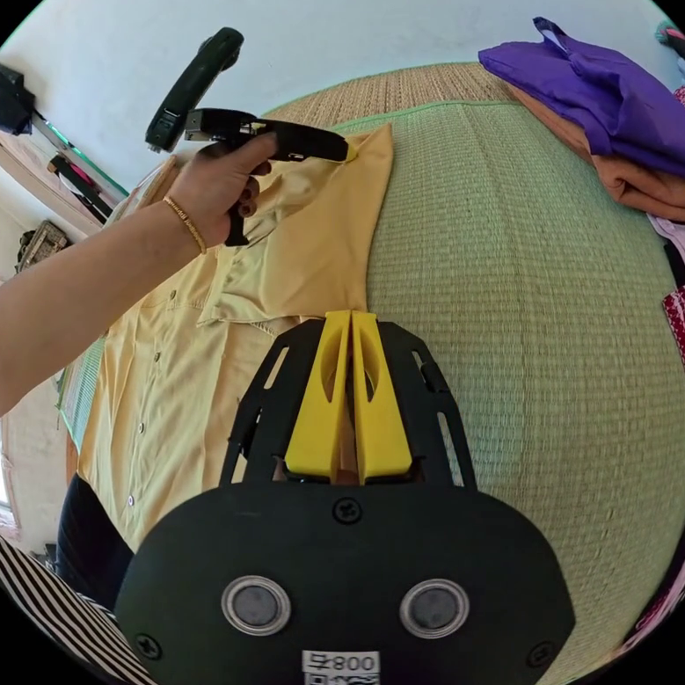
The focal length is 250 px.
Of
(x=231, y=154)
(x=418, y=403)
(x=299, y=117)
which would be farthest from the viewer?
(x=299, y=117)

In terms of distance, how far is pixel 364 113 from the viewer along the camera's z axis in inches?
12.07

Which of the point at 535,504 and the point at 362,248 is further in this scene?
the point at 362,248

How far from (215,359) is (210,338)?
0.101 feet

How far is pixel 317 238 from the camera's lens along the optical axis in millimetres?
225

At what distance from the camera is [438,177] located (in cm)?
20.7

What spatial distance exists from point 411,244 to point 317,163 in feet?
0.601

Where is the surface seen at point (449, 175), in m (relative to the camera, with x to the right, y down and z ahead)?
(0.110, -0.169, 0.201)

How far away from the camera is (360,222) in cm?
22.2

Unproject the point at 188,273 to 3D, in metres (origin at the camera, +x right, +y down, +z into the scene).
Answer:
(-0.240, -0.103, 0.331)

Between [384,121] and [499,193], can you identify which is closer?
[499,193]

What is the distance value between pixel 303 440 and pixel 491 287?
16.7 cm

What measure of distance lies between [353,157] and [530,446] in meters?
0.337

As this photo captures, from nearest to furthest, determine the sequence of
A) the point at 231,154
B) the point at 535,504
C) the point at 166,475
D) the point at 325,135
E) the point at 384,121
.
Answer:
1. the point at 535,504
2. the point at 231,154
3. the point at 325,135
4. the point at 166,475
5. the point at 384,121

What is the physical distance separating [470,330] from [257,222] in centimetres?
26.5

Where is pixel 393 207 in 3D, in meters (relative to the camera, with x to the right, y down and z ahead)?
(0.050, -0.132, 0.218)

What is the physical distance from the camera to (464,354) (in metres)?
0.157

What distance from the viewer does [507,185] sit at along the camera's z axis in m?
0.173

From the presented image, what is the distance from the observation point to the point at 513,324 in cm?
14.7

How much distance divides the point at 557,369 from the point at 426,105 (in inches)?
15.75

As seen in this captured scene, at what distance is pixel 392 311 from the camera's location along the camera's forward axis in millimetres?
189

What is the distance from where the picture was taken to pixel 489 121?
203 millimetres
